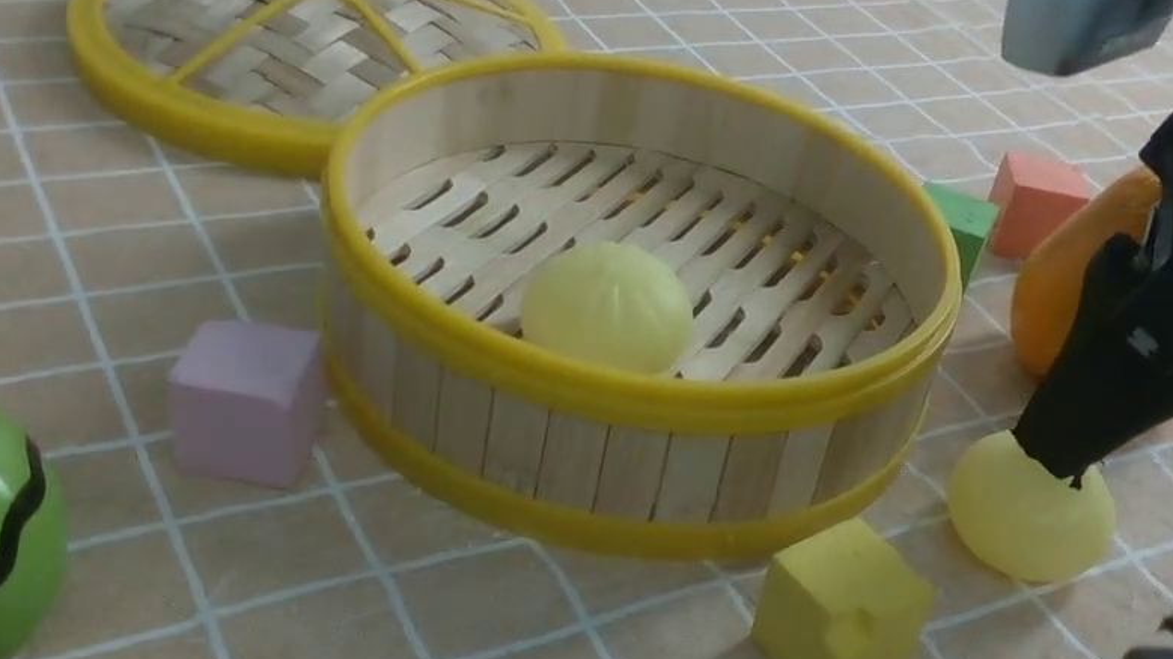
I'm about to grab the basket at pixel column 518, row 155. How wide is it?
About 19.3 centimeters
